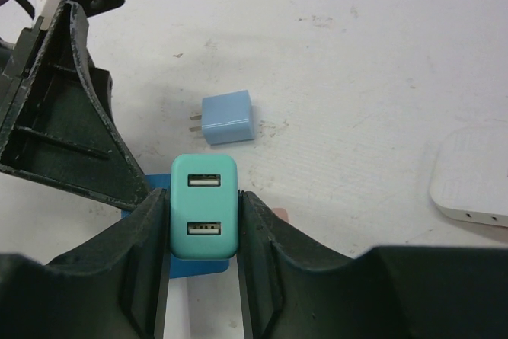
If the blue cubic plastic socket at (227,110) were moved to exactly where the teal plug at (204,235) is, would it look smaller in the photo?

no

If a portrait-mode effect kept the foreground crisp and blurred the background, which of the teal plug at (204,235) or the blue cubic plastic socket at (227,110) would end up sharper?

the teal plug

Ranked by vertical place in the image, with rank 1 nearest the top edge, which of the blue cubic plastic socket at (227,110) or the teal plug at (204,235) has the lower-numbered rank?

the blue cubic plastic socket

